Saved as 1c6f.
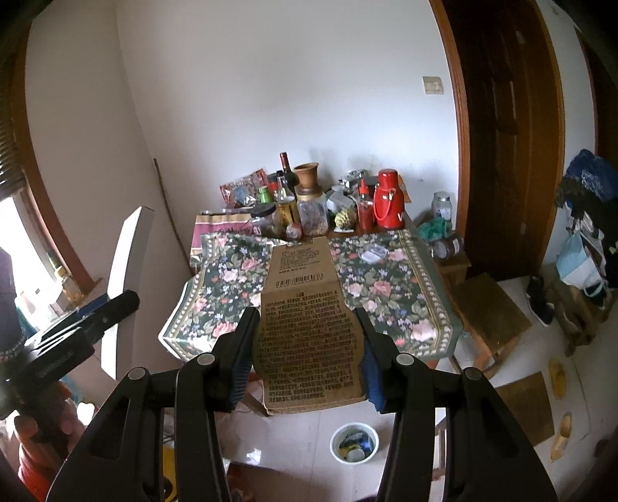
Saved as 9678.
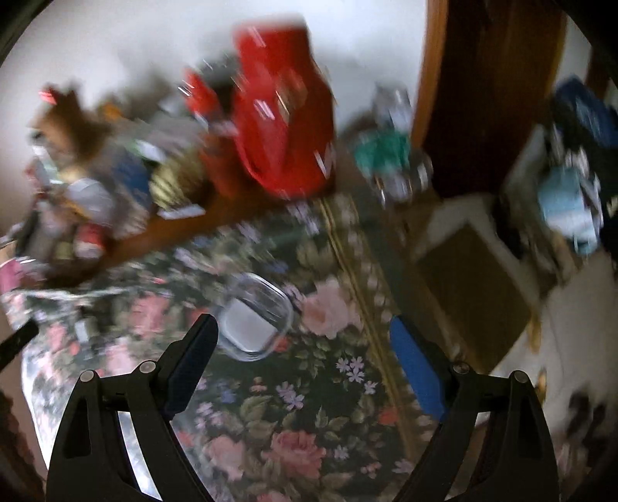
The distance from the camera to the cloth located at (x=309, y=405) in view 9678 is 18.4 cm.
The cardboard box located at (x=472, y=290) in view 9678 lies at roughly 46.5 cm from the camera.
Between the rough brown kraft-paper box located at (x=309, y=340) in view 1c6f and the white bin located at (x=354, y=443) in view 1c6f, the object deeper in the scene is the white bin.
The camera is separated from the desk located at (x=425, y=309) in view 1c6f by 45.7 cm.
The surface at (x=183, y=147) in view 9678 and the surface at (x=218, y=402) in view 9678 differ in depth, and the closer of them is the surface at (x=218, y=402) in view 9678.
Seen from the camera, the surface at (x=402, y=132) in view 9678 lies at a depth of 53.8 cm.
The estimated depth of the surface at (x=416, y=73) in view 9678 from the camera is 46.5 cm.
